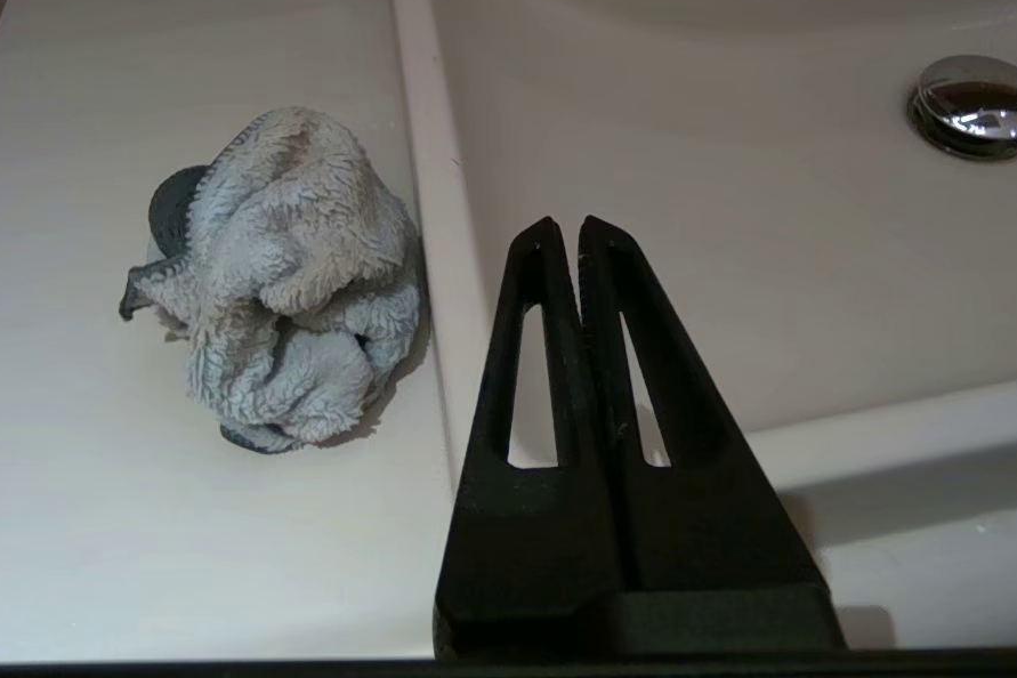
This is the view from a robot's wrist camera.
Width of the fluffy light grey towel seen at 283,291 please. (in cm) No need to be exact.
Roughly 8 cm
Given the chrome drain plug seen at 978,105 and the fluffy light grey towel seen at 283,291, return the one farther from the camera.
The chrome drain plug
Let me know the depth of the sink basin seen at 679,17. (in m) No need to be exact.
Roughly 0.42 m
